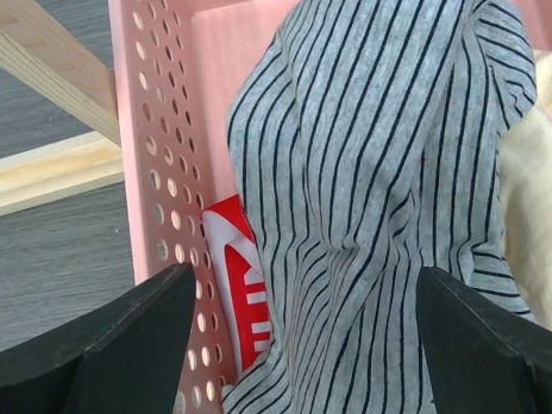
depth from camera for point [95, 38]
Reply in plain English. Depth: 320 mm.
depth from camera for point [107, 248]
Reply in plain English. Depth: 292 mm.
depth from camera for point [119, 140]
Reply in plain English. Depth: 230 mm.
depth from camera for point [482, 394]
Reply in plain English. Depth: 91 mm.
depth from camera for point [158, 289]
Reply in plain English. Depth: 121 mm.
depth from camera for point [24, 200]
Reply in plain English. Depth: 288 mm.
